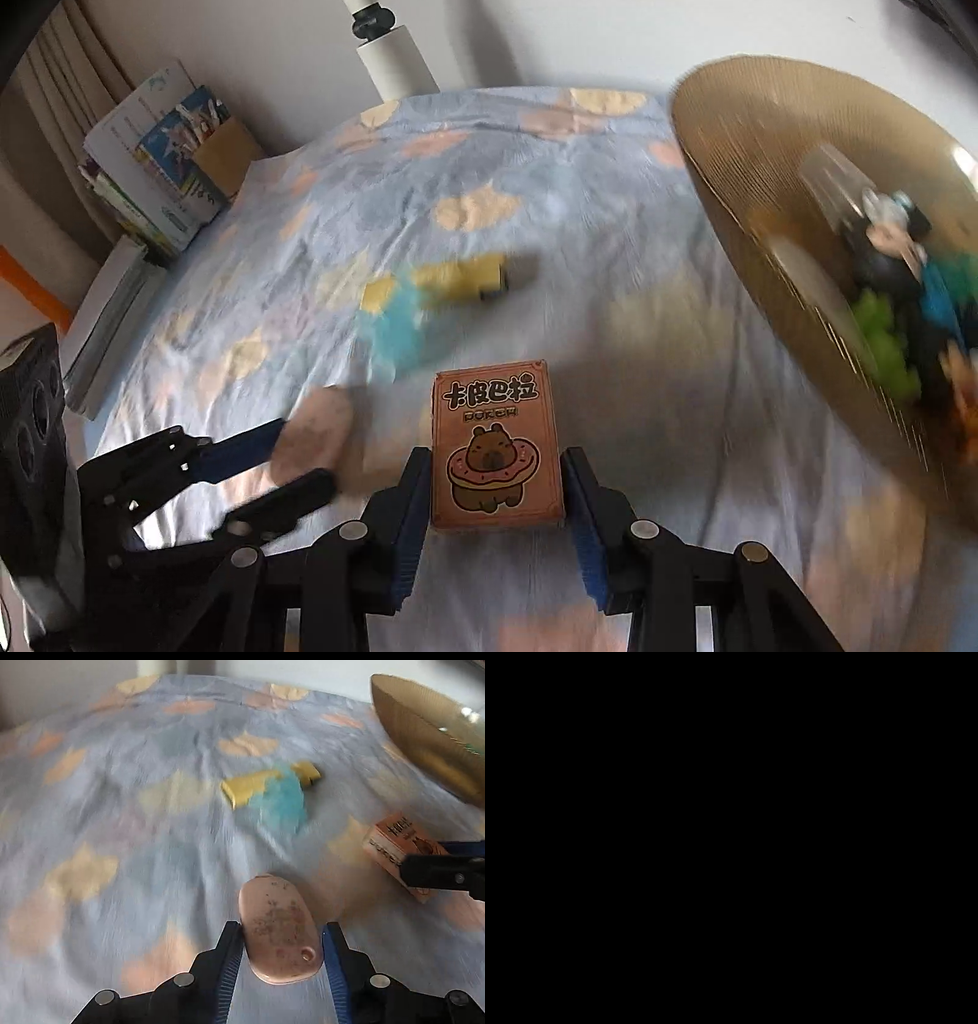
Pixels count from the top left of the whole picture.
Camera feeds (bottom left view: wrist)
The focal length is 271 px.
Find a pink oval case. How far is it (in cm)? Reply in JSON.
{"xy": [280, 929], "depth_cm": 11.4}
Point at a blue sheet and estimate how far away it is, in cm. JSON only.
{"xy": [107, 830], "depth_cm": 15.5}
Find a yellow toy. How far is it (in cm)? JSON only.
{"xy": [245, 789], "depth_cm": 18.0}
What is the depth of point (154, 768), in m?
0.194
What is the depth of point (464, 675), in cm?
34.5
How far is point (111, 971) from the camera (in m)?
0.106
